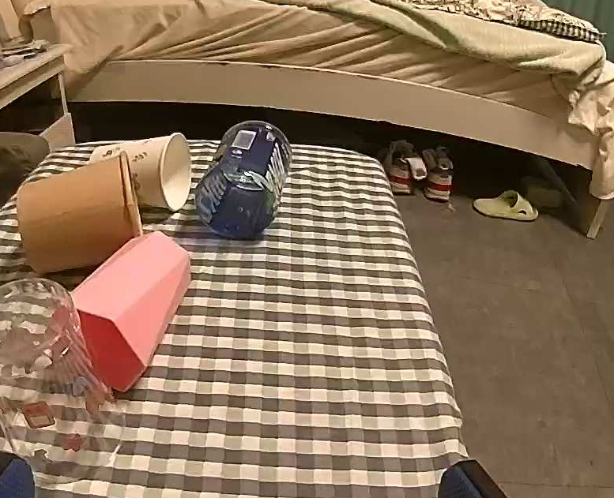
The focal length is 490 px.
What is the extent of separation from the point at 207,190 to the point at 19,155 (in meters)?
0.537

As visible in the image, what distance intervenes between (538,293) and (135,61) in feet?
4.462

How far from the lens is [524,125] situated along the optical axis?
138.4cm

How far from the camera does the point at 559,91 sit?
1298mm

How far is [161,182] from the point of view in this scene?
0.401 meters

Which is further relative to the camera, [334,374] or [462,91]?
[462,91]

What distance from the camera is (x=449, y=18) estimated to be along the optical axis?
4.143ft

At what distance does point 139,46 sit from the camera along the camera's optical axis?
53.30 inches

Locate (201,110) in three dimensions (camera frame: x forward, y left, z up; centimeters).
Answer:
(172.0, 37.1, 51.7)

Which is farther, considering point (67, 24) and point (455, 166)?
point (455, 166)

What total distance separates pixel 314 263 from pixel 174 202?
0.468ft

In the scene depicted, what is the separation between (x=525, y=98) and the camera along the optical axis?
134.2 cm

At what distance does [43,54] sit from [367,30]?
0.910m

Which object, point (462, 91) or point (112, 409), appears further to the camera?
point (462, 91)

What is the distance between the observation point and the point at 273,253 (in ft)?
1.312

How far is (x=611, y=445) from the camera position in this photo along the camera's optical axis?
87.0 cm

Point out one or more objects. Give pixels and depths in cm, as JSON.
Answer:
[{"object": "pink faceted plastic cup", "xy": [133, 307], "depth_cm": 26.1}, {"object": "brown cardboard tub", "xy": [78, 219], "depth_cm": 31.7}, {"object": "white paper cup", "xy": [160, 173], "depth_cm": 39.8}, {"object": "blue printed cup", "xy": [245, 180], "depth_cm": 38.3}]

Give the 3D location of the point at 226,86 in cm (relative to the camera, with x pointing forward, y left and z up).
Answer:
(140.0, 22.8, 49.5)
